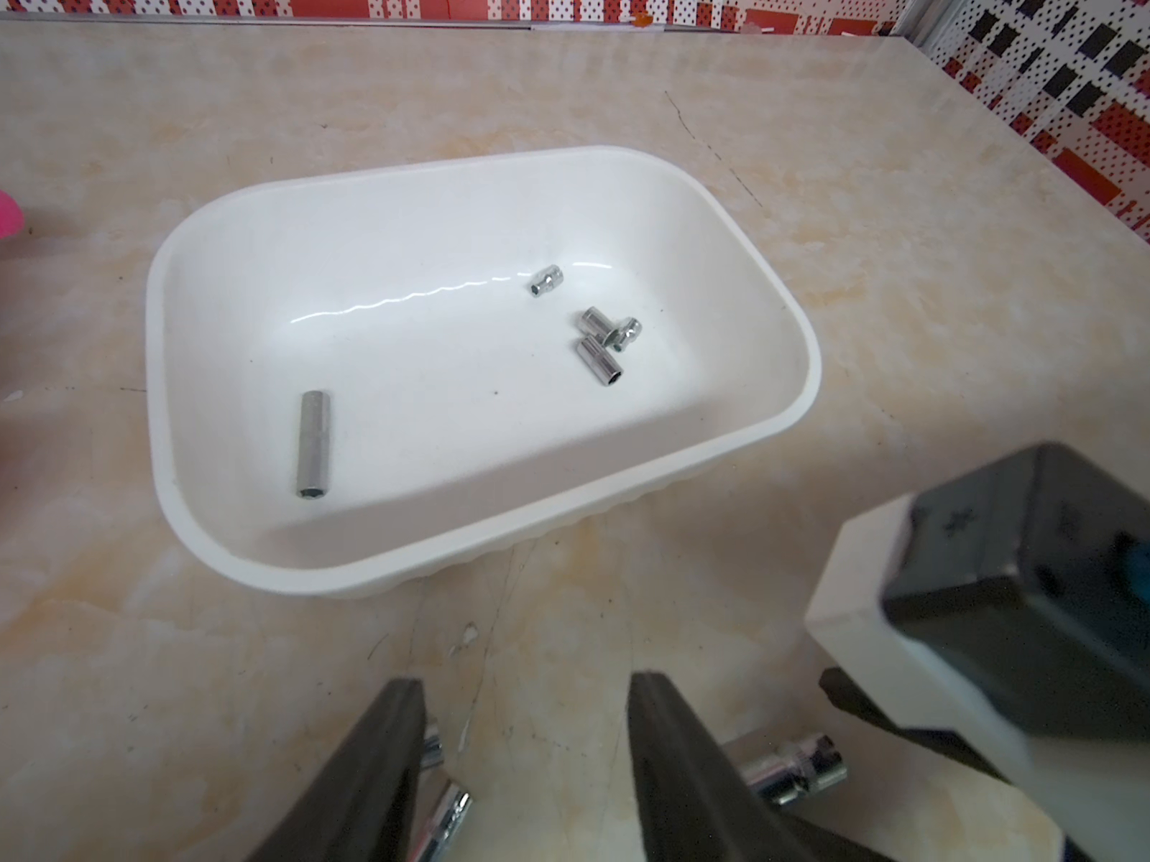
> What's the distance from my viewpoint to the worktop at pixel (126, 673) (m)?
approximately 0.169 m
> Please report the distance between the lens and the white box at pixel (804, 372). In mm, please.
approximately 196 mm
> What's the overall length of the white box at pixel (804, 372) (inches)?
approximately 9.6 in
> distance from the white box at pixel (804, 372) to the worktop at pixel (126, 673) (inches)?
approximately 10.8 in
